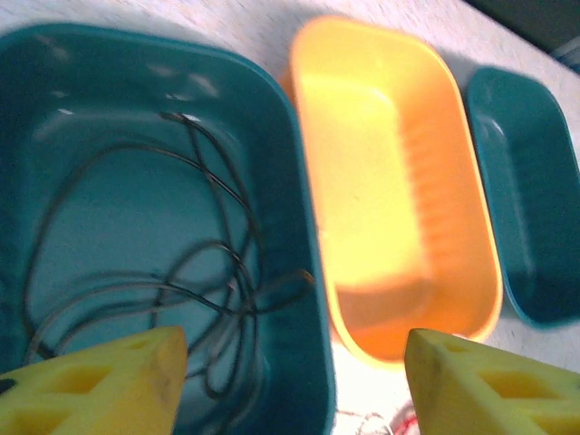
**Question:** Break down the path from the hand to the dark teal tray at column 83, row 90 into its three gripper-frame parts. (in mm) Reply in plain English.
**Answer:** Travel 124 mm to the left, 46 mm up and 145 mm forward.

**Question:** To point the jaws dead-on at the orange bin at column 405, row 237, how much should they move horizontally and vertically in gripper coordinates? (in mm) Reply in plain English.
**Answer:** The sideways and vertical offset from the gripper's axis to the orange bin at column 405, row 237 is 100 mm to the right and 91 mm down.

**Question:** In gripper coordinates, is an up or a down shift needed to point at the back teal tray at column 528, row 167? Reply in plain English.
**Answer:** In the tool frame, the vertical direction toward the back teal tray at column 528, row 167 is down.

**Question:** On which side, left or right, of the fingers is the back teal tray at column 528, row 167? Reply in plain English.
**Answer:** My answer: right.

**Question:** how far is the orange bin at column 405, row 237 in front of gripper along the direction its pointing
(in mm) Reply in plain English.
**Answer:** I'd say 213 mm.

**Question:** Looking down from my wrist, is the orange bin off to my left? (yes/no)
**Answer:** no

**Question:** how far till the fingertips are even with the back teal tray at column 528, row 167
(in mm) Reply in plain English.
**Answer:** 323 mm ahead.

